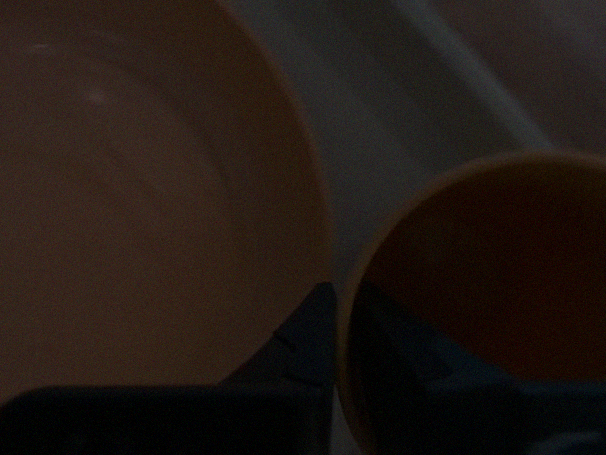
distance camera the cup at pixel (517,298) 5.3 inches
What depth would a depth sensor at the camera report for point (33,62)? 6.9 inches
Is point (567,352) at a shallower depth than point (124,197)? yep
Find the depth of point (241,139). 6.5 inches
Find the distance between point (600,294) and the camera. 4.2 inches
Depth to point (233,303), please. 6.8 inches
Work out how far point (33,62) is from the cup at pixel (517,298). 8.4 inches
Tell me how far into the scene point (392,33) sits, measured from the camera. 6.6 inches
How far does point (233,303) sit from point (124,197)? 2.6 inches
